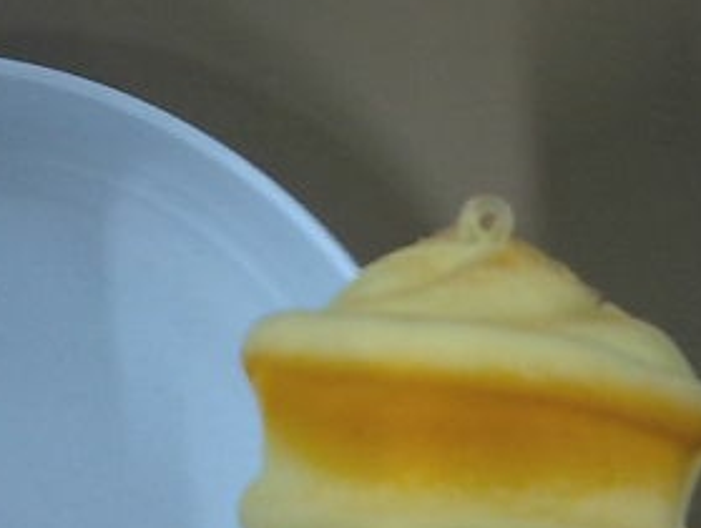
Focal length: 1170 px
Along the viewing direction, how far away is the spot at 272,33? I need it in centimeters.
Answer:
Approximately 23.8 cm.
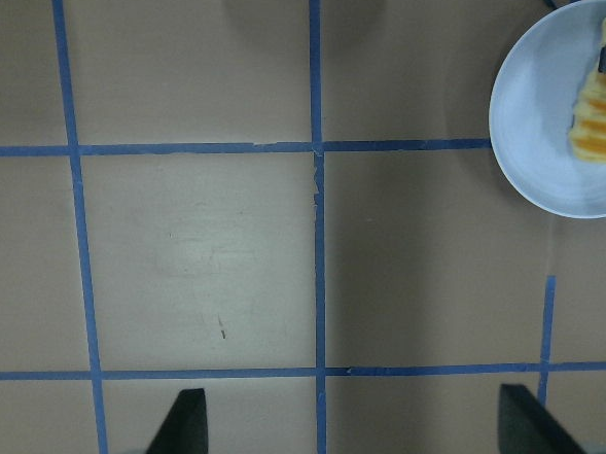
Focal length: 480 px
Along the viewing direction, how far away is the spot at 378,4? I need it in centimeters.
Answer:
Approximately 44.3 cm.
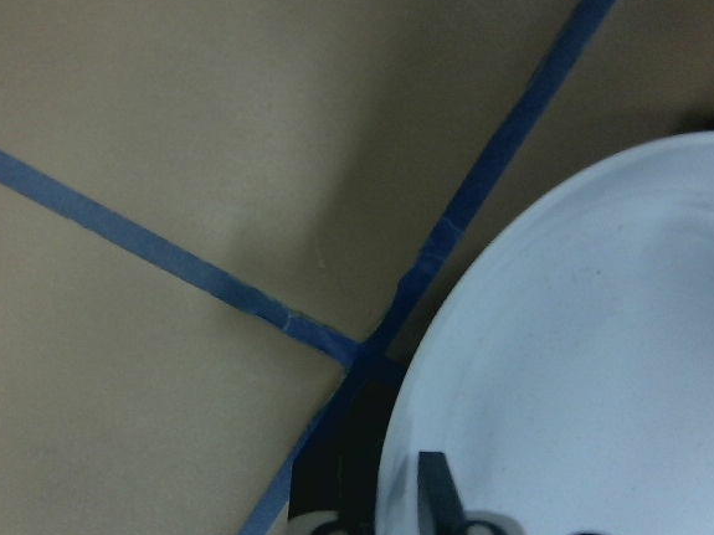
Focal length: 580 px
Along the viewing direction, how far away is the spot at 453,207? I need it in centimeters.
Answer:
Approximately 19.4 cm.
